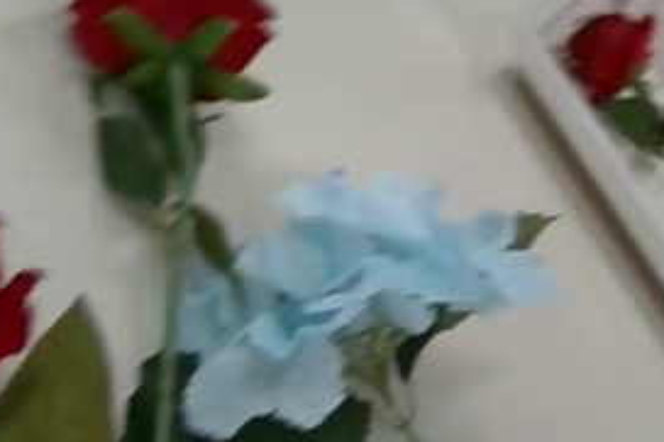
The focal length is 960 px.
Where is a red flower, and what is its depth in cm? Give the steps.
Location: (604, 54)
Edges: (585, 22), (637, 74)
Span in the image = √((637 − 585)² + (74 − 22)²) = 74 px
Actual span ≈ 6.4 cm
Depth = focal length × actual span ÷ span in the image = 960 × 6.4 ÷ 74 = 83.0 cm
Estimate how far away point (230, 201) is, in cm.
46.2
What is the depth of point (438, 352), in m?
0.522
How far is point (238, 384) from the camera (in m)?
0.355
